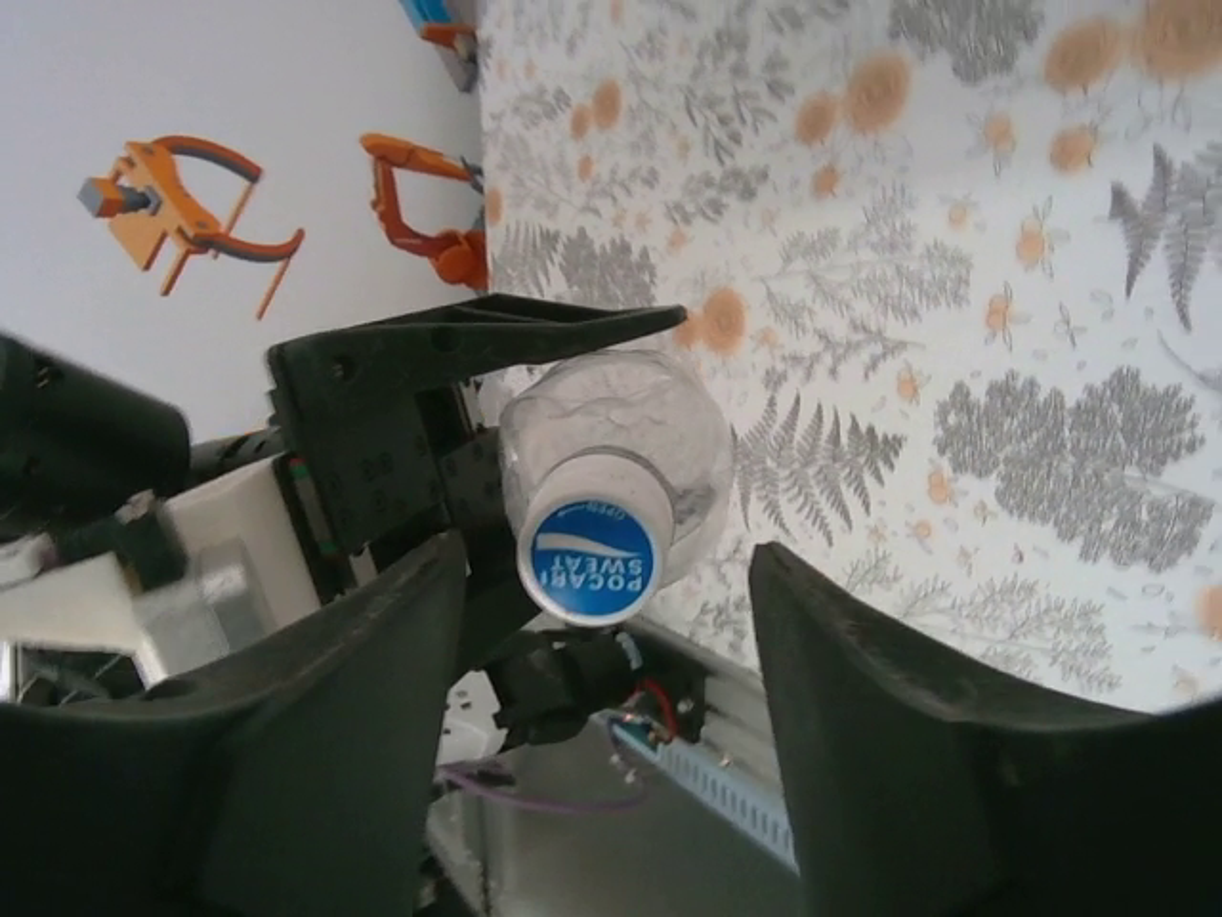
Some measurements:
Query: With fingers that open to 1 cm, is the white cap near <596, 533> narrow enough for the gripper to close around it? Return a boolean.
Result: False
Query: Express, in the camera's frame, the shift needed to bring the white cap near <596, 533> to the location of the bottle near <617, 463>: left/right, up/down, forward/back.
Result: Right by 0.4 cm; up by 1.3 cm; forward by 1.4 cm
